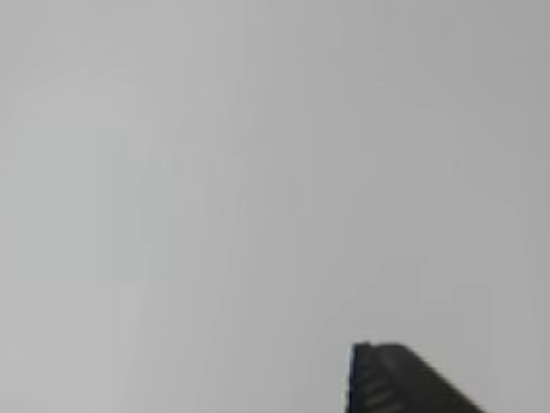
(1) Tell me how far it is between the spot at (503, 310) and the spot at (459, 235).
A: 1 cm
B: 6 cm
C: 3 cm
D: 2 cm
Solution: C
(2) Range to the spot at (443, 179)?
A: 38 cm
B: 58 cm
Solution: A
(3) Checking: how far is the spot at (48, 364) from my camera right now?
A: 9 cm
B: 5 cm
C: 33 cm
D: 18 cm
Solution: C
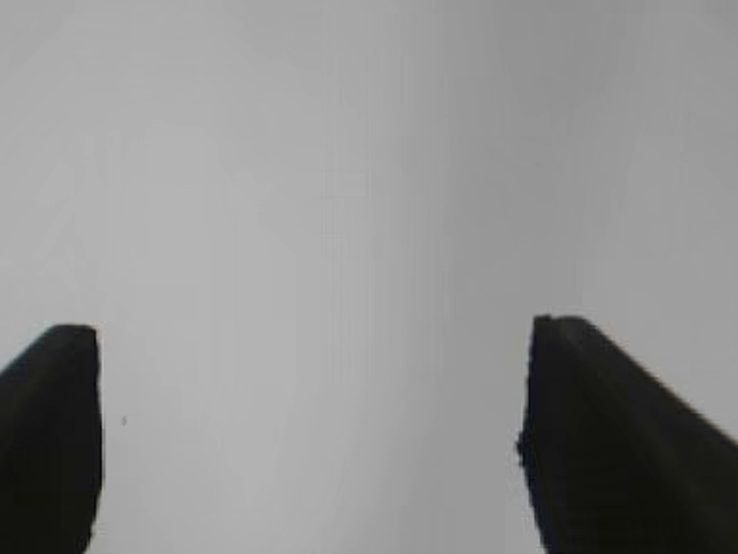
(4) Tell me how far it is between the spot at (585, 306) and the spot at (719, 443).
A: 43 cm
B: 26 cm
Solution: B
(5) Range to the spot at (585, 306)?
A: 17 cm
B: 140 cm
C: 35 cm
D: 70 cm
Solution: C
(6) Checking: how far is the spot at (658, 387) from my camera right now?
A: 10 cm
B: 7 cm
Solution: A
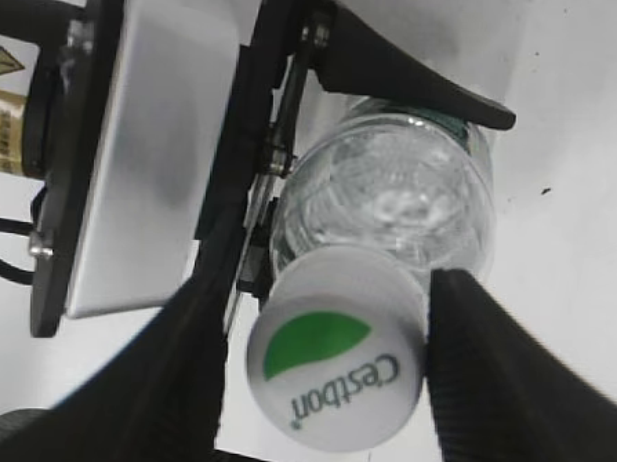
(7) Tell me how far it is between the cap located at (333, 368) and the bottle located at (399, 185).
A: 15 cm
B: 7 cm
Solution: B
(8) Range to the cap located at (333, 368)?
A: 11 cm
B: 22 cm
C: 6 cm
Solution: A
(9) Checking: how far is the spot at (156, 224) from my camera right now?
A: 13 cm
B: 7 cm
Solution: A
